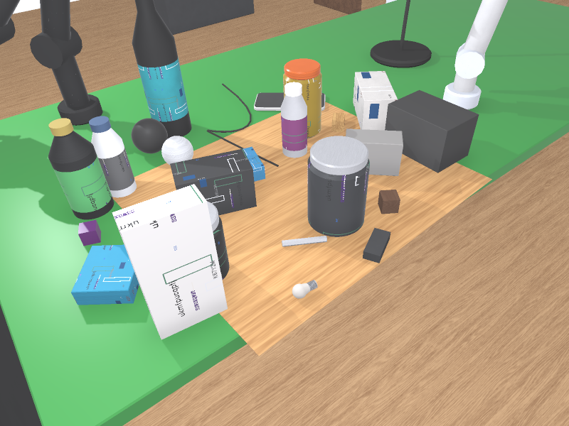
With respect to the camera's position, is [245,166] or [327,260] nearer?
[327,260]

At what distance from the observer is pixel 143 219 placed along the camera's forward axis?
1.443 feet

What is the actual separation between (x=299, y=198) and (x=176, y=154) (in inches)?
9.18

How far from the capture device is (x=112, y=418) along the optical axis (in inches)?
18.77

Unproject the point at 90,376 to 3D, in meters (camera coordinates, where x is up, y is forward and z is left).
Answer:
(-0.188, 0.511, 0.222)

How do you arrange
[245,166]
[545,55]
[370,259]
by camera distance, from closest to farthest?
[370,259]
[245,166]
[545,55]

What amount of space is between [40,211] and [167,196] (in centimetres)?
39.7

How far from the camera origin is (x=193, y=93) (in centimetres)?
106.4

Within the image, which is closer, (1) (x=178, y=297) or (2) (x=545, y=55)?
(1) (x=178, y=297)

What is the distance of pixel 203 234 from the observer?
482mm

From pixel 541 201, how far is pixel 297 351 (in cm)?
120.7

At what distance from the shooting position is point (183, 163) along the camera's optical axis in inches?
27.51

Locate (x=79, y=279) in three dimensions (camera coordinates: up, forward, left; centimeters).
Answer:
(-8.8, 58.8, 27.0)

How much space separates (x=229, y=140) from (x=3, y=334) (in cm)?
51.7

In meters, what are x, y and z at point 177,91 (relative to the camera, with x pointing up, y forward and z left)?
(0.233, 0.856, 0.205)

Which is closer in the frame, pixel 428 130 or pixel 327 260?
pixel 327 260

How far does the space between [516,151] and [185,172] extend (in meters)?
0.600

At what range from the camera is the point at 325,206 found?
62.9 cm

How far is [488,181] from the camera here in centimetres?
75.9

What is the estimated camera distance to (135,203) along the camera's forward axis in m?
0.750

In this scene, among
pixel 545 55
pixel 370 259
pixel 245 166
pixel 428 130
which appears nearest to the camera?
pixel 370 259

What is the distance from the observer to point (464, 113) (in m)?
0.767

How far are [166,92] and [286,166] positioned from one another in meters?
0.268
